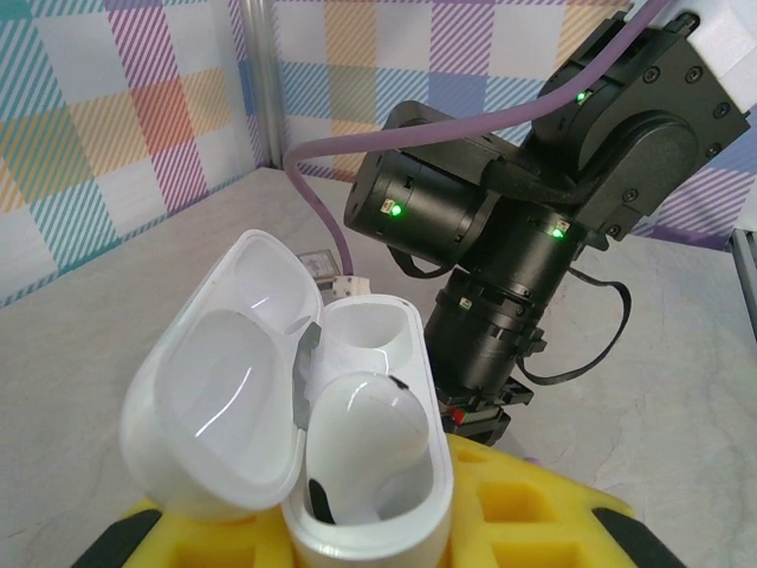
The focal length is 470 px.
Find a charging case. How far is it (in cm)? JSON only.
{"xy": [221, 395], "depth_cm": 5.4}
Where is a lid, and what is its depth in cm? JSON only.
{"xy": [227, 367], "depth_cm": 5.9}
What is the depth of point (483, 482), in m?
0.067
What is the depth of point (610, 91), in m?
0.193
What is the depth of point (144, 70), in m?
0.614
